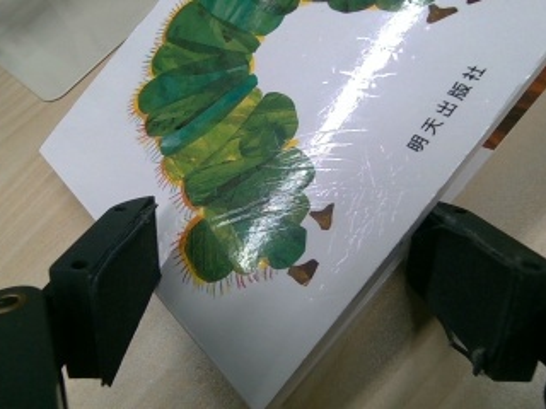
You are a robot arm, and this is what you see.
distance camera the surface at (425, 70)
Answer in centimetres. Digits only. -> 8.4
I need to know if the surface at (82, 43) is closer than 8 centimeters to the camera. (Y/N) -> N.
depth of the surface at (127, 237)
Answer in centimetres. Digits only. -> 7.5
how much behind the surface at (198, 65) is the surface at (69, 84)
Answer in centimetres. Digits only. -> 7.5
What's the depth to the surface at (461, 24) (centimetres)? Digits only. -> 8.4
